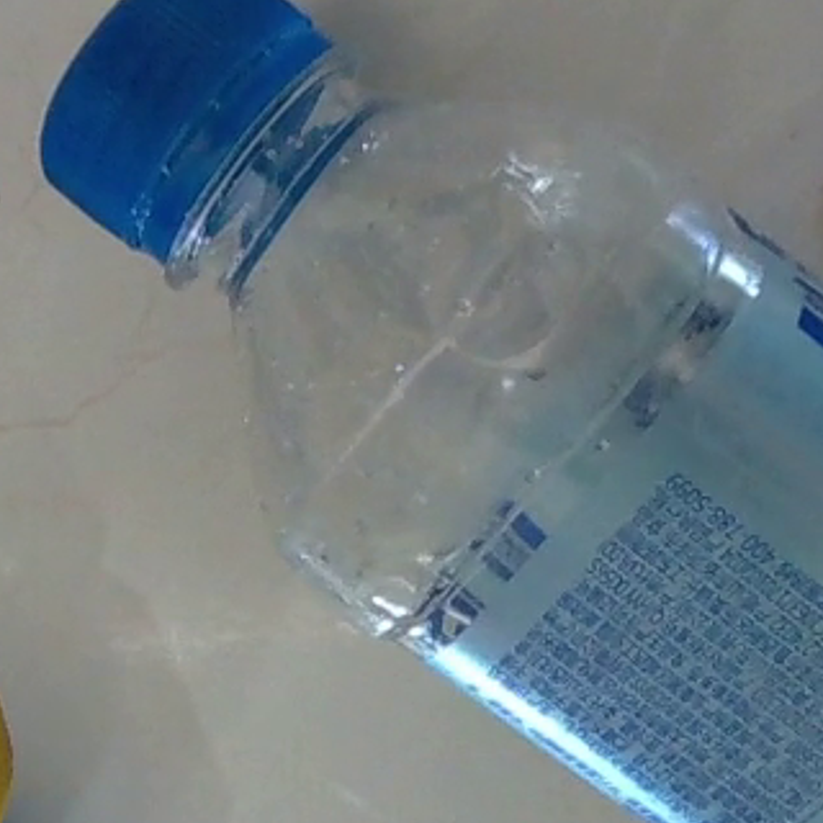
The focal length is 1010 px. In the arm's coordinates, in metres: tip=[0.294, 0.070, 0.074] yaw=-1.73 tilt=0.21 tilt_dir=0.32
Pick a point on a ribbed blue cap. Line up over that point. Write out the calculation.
Ribbed blue cap: pixel (201, 47)
Going straight down, the gripper lands at: (516, 658)
Error right in the picture ≈ -0.035 m
Error up in the picture ≈ 0.061 m
Picture right, in the arm's axes = (cos(yaw), sin(yaw)) = (cos(-1.73), sin(-1.73)) = (-0.159, -0.987)
Picture up, in the arm's axes = (-sin(yaw), cos(yaw)) = (0.987, -0.159)
Move = error right · picture right + error up · picture up = -0.035 · (-0.159, -0.987) + 0.061 · (0.987, -0.159) = (0.066, 0.025) m
Goal = tip + move = (0.294, 0.070) + (0.066, 0.025) = (0.360, 0.095) m
Length of the move = √(0.066² + 0.025²) = 0.071 m
Lined up before moving (within 0.02 m)? 0.071 ≥ 0.02, so no
